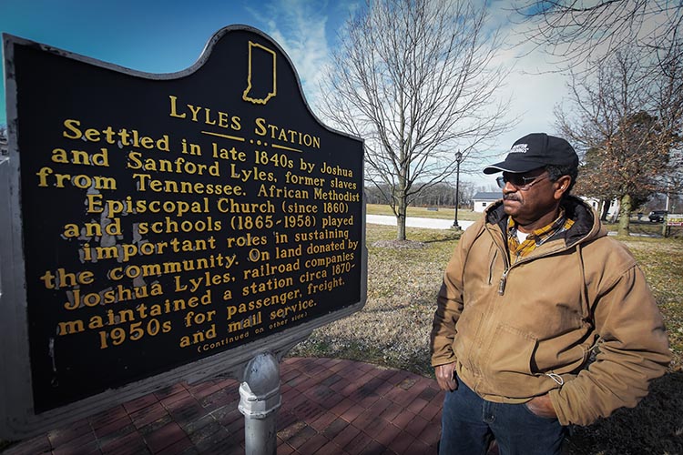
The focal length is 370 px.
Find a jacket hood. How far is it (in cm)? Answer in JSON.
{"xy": [572, 211], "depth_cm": 105.9}
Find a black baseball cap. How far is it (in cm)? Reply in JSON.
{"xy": [535, 155], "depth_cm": 99.9}
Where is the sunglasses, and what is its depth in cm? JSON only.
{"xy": [519, 180], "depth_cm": 103.5}
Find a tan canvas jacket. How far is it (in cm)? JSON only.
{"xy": [551, 319], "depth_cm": 94.7}
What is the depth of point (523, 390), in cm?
97.3
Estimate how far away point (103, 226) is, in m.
0.781
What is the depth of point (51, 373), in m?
0.746
